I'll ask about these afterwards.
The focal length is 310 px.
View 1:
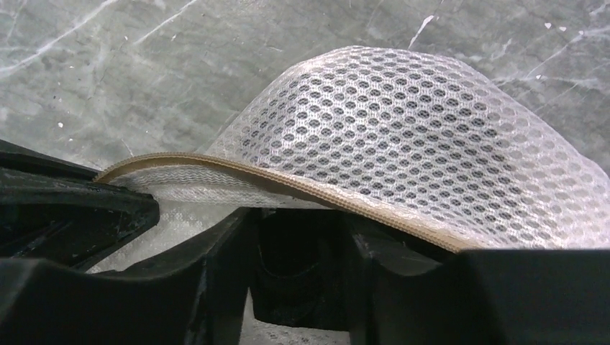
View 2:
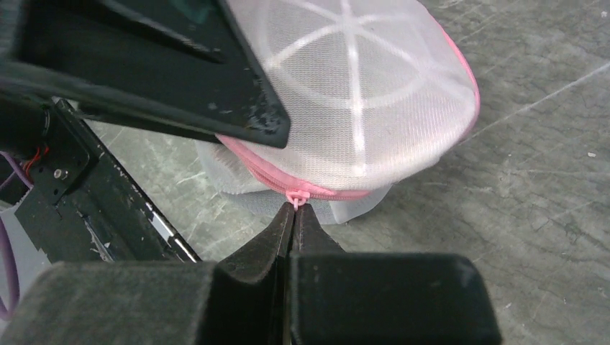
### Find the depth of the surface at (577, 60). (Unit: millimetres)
223 mm

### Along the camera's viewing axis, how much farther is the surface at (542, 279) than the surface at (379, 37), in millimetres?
52 mm

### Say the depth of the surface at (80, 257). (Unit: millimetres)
308 mm

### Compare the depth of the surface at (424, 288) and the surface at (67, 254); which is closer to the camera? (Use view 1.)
The surface at (424, 288)

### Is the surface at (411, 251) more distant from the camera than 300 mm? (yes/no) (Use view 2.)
No

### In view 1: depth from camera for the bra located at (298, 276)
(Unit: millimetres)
140 mm

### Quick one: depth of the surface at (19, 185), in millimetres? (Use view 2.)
364 mm

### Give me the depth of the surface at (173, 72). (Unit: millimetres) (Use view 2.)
93 mm

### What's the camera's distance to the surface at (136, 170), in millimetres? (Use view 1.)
104 mm

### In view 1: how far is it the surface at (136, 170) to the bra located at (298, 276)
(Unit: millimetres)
80 mm

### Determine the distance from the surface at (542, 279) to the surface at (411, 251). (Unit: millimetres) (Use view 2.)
82 mm

